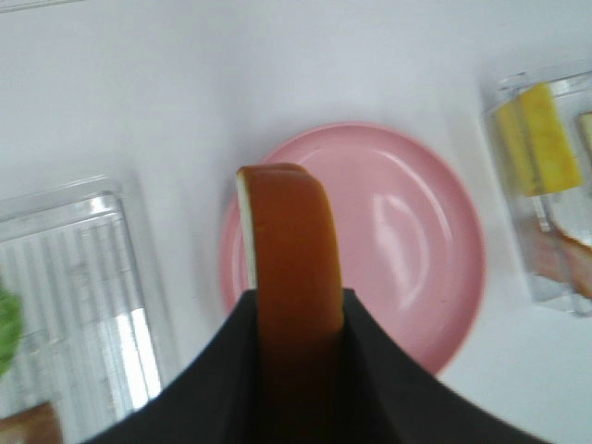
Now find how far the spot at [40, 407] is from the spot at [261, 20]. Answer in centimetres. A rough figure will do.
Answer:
33 cm
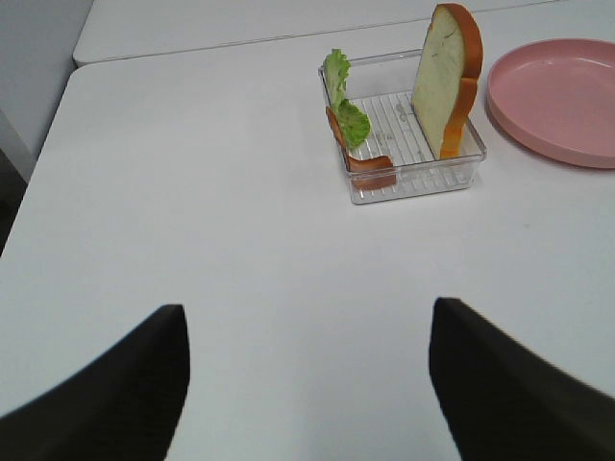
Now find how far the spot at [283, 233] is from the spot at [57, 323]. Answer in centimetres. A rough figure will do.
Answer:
21 cm
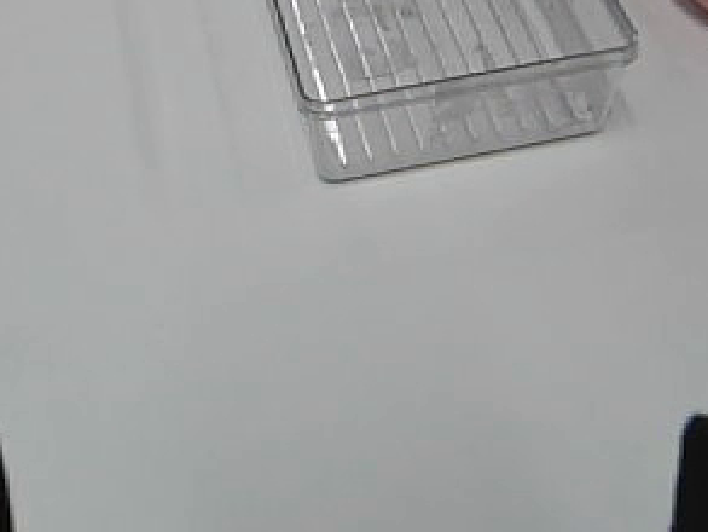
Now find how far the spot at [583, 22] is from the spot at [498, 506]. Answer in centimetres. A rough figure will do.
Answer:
21 cm
